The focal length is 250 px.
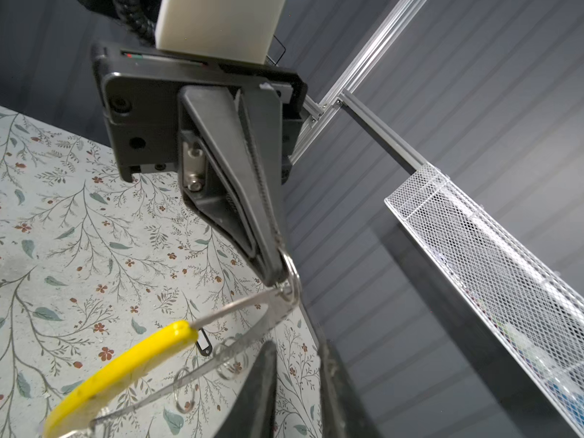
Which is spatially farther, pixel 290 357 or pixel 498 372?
pixel 290 357

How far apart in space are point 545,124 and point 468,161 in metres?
0.130

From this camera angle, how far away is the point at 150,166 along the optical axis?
13.7 cm

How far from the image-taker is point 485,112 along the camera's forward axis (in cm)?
51.3

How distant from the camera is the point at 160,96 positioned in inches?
4.09

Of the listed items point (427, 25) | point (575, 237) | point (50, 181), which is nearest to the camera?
point (575, 237)

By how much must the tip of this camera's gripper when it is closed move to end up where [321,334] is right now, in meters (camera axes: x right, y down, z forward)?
(0.079, 0.243, 0.570)

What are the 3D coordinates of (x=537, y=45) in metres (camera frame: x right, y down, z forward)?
(0.500, -0.329, 0.474)

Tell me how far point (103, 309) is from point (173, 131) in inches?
14.32

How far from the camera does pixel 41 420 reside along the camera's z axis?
0.869ft

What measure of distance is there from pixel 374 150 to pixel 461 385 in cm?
52.6

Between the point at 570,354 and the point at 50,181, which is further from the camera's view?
the point at 50,181

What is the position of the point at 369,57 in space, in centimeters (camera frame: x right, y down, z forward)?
(23.9, -46.6, 73.6)

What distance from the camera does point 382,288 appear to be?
58.5cm

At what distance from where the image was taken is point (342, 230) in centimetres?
69.3

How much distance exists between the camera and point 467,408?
437mm

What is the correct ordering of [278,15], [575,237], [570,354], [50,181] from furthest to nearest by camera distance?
[50,181] > [575,237] > [570,354] > [278,15]

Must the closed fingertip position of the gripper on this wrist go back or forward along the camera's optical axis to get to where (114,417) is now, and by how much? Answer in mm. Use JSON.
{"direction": "forward", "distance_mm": 199}

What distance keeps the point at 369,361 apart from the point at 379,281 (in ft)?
0.555

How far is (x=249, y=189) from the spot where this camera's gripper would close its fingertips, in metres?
0.063

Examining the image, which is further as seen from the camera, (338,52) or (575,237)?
(338,52)

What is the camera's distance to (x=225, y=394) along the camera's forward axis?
40.3 centimetres

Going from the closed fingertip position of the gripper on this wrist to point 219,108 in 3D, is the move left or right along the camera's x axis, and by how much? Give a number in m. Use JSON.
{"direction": "left", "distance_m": 0.033}

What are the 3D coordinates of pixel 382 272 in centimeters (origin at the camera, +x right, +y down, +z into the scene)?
(22.0, 12.1, 59.2)

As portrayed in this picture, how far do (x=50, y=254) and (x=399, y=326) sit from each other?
63.6 centimetres

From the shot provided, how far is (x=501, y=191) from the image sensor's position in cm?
46.5

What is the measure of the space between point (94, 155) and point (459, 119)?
0.818 metres
